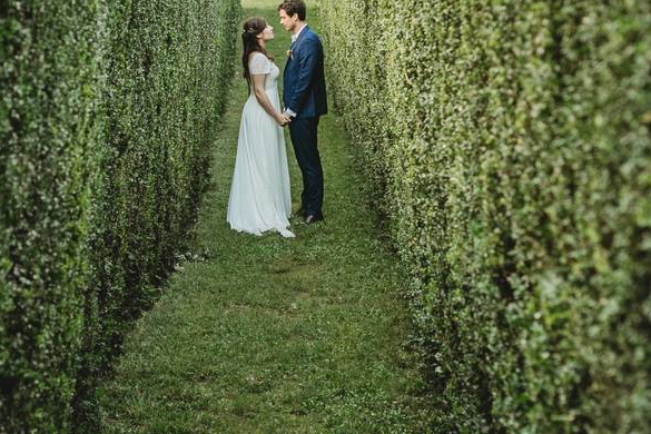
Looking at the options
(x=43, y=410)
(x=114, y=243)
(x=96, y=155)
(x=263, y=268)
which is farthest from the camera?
(x=263, y=268)

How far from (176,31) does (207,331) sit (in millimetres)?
3223

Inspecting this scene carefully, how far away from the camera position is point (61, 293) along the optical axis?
5269 mm

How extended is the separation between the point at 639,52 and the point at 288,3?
8847mm

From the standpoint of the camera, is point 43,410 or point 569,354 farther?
point 43,410

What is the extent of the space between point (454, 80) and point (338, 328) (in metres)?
3.14

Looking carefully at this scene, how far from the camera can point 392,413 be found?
6806 millimetres

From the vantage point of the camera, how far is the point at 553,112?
3774mm

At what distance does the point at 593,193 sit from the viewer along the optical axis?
327 cm

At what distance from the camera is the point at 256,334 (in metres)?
8.24

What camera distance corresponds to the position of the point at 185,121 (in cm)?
1093

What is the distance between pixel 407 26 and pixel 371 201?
478 cm

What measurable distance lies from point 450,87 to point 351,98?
8.64m

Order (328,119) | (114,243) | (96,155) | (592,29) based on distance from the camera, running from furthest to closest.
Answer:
(328,119)
(114,243)
(96,155)
(592,29)

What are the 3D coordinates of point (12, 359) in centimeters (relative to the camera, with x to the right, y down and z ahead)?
(-145, 66, 456)

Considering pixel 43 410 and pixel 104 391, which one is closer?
pixel 43 410

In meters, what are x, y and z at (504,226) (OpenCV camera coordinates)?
(0.84, 0.04, 4.75)

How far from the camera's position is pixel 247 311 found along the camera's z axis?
29.1ft

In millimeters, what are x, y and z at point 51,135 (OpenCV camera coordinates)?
(-1385, -413, 4953)

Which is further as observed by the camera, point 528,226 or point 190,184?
point 190,184

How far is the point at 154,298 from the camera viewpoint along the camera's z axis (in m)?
9.15

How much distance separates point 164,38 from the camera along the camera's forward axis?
29.8 feet

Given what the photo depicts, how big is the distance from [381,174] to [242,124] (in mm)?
1799
